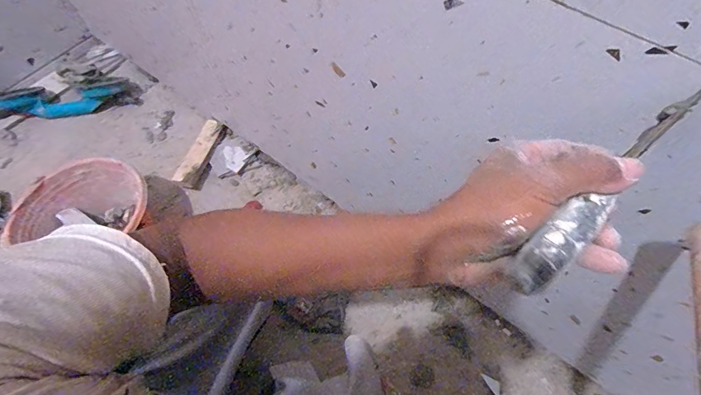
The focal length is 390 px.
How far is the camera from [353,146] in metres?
0.625

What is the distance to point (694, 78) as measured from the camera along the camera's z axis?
25.8 centimetres

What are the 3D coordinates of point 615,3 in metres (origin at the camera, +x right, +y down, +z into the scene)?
(0.175, -0.128, 0.255)

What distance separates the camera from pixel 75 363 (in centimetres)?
21.6

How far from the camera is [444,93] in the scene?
1.371 feet

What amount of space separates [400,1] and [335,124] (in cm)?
25.8

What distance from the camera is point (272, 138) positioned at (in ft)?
2.669

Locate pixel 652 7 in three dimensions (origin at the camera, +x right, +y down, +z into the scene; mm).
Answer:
(192, -121, 245)

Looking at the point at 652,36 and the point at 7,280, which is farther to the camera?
the point at 652,36

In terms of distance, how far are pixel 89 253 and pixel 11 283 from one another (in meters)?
0.053

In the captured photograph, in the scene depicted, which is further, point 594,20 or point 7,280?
point 594,20

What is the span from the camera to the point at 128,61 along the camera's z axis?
1.066 meters

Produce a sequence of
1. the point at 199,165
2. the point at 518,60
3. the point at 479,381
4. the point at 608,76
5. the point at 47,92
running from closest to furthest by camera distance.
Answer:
1. the point at 608,76
2. the point at 518,60
3. the point at 479,381
4. the point at 199,165
5. the point at 47,92

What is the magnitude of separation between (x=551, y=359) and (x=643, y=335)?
26.8 cm

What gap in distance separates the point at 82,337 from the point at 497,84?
372 mm

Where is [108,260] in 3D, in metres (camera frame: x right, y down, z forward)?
(-0.166, 0.043, 0.265)

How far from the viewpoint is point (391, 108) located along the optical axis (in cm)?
49.1

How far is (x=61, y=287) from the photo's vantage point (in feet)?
0.754

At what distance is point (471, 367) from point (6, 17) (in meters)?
1.338

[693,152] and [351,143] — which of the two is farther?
[351,143]

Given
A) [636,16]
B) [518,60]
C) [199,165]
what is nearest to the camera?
[636,16]

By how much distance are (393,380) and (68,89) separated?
1.092 meters

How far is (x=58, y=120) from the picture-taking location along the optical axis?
40.21 inches
